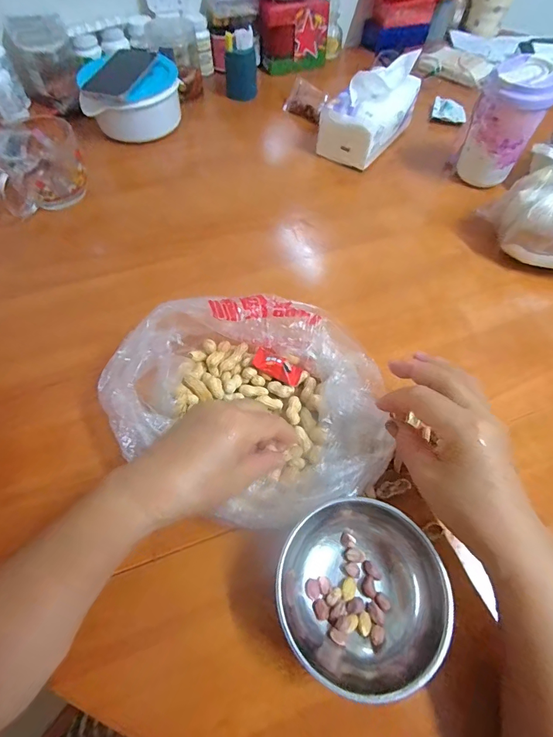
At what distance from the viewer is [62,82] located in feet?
2.312

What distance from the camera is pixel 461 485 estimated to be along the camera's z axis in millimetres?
244

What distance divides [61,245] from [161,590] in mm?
468

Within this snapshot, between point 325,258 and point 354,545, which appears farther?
point 325,258

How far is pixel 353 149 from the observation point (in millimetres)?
581

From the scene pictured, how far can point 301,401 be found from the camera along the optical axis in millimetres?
385

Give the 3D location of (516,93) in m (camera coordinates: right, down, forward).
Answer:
(0.299, -0.342, 0.468)

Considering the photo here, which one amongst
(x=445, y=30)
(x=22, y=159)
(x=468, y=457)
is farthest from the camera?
(x=445, y=30)

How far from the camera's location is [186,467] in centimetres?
26.0

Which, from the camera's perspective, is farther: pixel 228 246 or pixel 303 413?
pixel 228 246

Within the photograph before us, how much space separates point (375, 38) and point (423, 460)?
102.1 cm

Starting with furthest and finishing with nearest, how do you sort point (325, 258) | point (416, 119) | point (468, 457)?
point (416, 119), point (325, 258), point (468, 457)

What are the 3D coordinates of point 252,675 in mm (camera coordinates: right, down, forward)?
(-18, 227, 279)

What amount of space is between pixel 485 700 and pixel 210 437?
0.263 metres

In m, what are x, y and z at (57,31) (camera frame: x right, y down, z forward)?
(-0.379, -0.581, 0.651)

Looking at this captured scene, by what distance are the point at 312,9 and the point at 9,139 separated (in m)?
0.605

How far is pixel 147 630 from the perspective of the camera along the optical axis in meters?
0.289

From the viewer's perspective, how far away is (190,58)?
75.5 cm

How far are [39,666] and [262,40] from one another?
39.95 inches

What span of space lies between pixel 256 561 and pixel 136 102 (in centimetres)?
68.4

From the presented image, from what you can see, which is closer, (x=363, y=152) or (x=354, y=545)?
(x=354, y=545)

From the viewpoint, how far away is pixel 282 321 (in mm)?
380

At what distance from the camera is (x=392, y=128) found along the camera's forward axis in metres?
0.588
